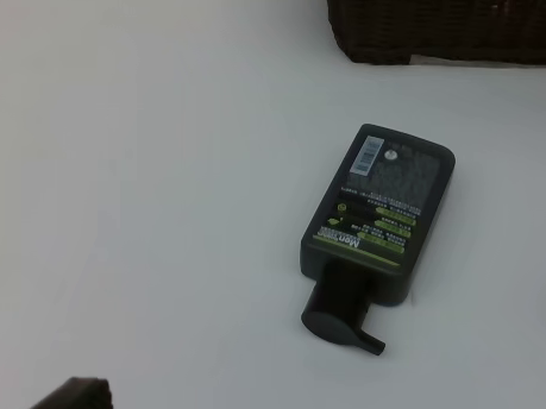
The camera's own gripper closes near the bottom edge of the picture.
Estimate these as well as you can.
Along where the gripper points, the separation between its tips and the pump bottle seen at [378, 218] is 28 cm.
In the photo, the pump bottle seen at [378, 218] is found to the right of the gripper.
